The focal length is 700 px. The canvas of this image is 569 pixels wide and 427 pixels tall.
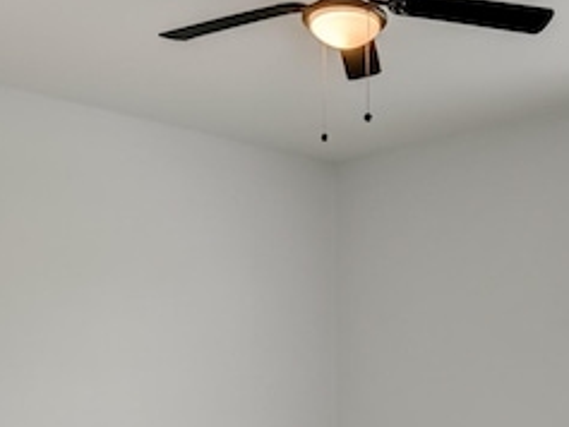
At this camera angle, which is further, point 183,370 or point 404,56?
point 183,370

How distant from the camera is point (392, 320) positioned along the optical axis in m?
4.60

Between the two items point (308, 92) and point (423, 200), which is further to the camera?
point (423, 200)

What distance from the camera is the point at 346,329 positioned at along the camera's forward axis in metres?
4.90

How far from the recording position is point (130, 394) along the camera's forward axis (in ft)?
12.9

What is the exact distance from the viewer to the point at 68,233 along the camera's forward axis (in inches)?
151

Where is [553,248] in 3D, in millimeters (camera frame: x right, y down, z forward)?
(1516, 195, 3787)

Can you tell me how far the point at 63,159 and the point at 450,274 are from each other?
2299 mm

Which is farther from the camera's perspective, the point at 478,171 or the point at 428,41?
the point at 478,171

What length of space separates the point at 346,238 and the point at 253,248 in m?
0.75

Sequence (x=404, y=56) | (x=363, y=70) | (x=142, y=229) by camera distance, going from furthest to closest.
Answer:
(x=142, y=229), (x=404, y=56), (x=363, y=70)

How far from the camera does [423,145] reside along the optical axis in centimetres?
456

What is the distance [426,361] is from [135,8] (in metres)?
2.68

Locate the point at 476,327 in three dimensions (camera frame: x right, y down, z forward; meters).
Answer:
(1.18, 0.69, 4.09)

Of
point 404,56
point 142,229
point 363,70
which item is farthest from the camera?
point 142,229

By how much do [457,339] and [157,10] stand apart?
8.32ft

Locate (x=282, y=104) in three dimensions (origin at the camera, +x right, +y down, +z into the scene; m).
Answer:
(0.01, -0.56, 3.89)

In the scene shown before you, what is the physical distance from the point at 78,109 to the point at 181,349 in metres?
1.43

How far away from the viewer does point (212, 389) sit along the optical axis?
428cm

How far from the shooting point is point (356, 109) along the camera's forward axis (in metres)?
3.94

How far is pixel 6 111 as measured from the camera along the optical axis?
12.3 feet

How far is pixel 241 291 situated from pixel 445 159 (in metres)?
1.55

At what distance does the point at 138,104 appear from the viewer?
3.99 metres
